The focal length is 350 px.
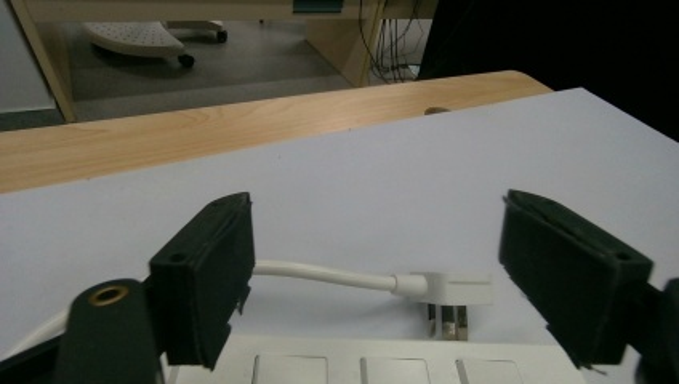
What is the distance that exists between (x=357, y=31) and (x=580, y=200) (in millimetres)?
1443

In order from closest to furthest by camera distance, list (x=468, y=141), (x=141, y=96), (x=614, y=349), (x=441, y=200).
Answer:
(x=614, y=349), (x=441, y=200), (x=468, y=141), (x=141, y=96)

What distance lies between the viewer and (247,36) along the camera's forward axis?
6.333ft

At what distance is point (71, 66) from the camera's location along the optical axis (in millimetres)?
1425

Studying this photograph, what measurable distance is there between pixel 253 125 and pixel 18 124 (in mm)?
1234

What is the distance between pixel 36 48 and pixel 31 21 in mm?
73

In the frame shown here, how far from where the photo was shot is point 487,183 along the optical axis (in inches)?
11.68

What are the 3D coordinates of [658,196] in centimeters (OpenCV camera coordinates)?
(30.5, 0.4, 33.0)

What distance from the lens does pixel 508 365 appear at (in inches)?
6.26

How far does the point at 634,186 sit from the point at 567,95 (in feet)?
0.610

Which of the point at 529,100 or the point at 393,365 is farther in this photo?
the point at 529,100

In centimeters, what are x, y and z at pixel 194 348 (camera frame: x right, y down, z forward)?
(-2.9, 3.1, 6.9)

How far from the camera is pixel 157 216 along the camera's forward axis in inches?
8.39

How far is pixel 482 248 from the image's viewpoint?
24.2cm

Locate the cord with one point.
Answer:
(321, 274)

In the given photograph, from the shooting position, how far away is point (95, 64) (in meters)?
1.464

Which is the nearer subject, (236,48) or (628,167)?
(628,167)

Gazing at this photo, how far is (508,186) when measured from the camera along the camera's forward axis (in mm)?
298
